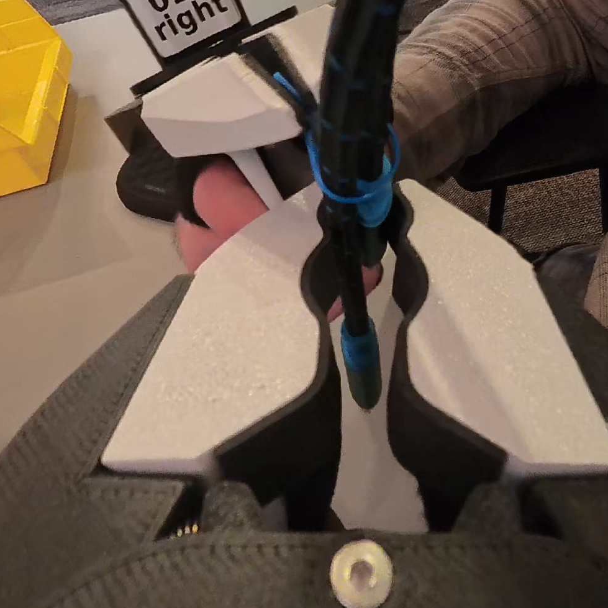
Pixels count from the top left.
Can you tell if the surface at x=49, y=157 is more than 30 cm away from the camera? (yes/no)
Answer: Yes
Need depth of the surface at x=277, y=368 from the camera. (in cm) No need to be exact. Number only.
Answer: 8
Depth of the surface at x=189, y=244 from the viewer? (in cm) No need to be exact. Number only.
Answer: 18
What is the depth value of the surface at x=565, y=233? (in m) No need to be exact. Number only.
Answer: 1.17
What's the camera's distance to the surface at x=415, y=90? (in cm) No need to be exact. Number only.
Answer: 30
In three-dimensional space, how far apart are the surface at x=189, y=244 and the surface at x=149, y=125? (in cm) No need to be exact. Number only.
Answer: 6
